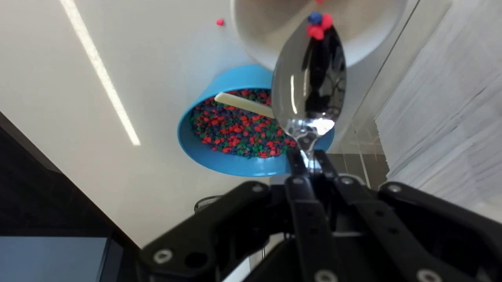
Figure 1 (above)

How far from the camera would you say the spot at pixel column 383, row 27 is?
about 6.2 inches
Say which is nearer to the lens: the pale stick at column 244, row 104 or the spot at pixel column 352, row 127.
the pale stick at column 244, row 104
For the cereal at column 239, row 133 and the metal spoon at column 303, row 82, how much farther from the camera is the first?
about 8.5 inches
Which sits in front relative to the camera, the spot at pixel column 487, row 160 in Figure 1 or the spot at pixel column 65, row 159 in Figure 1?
the spot at pixel column 487, row 160 in Figure 1
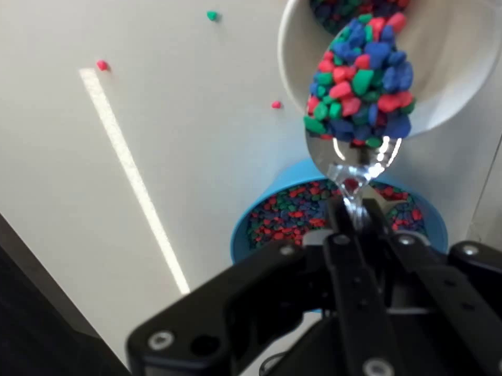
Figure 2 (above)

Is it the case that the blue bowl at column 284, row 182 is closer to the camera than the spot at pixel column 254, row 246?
yes
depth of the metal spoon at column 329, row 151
about 6.2 inches
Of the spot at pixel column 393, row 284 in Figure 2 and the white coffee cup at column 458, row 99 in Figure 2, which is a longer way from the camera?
the white coffee cup at column 458, row 99 in Figure 2
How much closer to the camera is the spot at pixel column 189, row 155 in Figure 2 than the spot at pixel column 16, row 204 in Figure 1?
103.4 inches
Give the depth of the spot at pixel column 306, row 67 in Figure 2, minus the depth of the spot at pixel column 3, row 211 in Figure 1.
-114.6 inches
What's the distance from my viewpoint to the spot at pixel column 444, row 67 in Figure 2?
about 6.7 inches
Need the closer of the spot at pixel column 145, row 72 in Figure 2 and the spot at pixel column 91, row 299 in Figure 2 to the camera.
the spot at pixel column 145, row 72 in Figure 2
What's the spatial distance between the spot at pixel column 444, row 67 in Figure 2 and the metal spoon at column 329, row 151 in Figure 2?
about 2.7 inches
